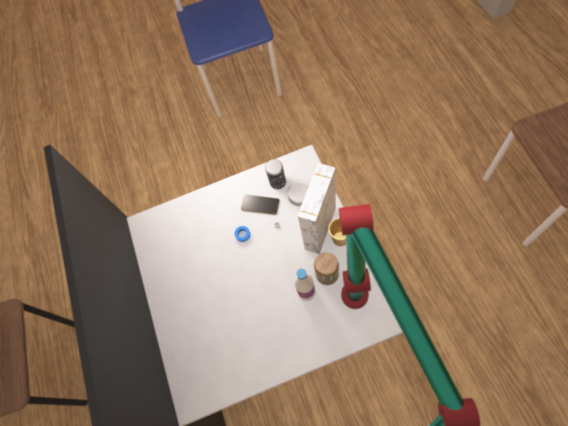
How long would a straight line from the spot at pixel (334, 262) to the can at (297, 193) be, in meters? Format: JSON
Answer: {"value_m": 0.34}
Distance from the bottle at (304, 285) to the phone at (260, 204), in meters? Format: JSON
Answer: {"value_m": 0.43}
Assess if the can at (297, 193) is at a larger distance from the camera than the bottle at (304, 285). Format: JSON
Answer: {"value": true}
